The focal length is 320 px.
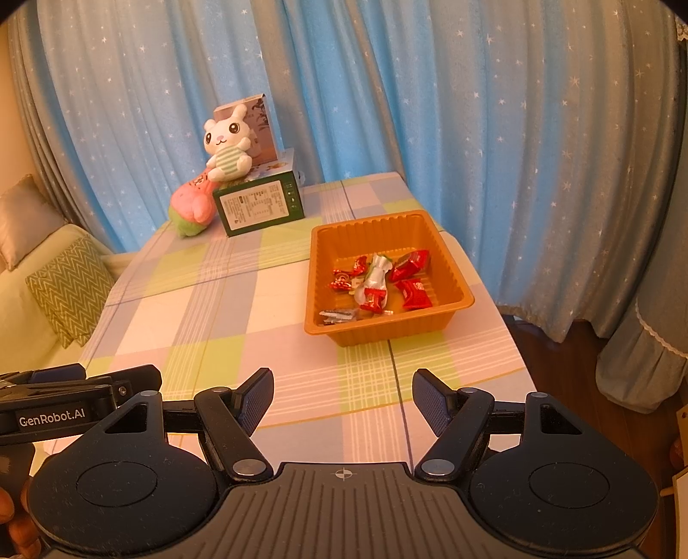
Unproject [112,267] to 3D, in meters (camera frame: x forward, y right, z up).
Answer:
(1.312, -1.150, 0.152)

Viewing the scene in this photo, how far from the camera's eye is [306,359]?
0.450 m

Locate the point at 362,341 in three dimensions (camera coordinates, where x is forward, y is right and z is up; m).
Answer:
(0.446, 0.028, -0.061)

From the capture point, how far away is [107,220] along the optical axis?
4.364 feet

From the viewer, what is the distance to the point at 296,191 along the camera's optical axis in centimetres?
73.3

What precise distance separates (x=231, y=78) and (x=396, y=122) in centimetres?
56.1

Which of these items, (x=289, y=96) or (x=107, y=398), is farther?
(x=289, y=96)

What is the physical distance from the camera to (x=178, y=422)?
0.080 meters

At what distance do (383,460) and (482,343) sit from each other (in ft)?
0.678

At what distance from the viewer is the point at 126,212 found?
1290 mm

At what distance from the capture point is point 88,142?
1.026 meters

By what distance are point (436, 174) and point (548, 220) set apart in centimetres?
46.0

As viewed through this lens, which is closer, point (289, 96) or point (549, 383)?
point (289, 96)

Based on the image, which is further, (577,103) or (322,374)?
(577,103)

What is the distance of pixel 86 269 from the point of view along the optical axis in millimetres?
1146

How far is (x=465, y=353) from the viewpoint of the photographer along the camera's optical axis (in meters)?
0.405

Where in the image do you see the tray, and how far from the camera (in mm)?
[389, 333], 432 mm

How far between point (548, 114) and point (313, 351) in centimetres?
97.7
